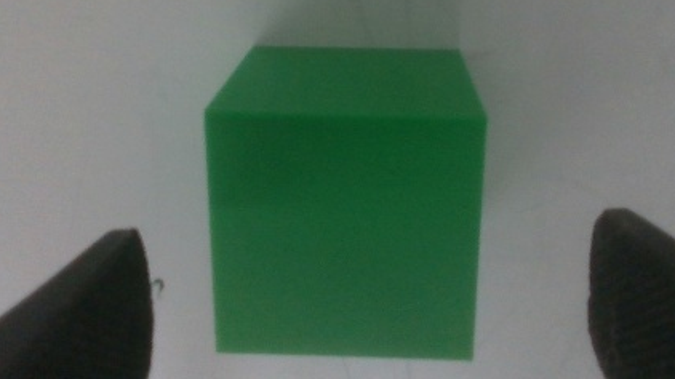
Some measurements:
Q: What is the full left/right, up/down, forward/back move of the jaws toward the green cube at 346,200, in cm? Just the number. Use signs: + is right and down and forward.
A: (-0.5, -1.0, 0.9)
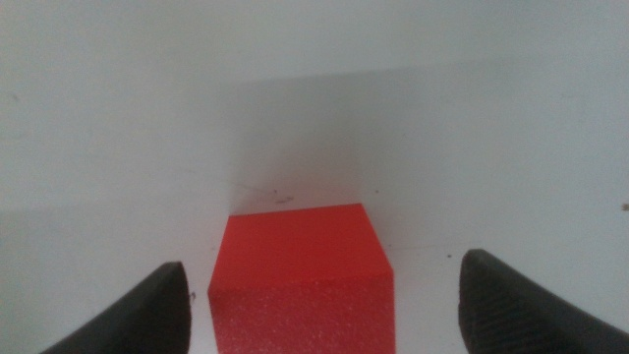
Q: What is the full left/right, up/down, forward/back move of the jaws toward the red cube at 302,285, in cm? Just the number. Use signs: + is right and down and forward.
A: (-0.7, -0.2, 0.1)
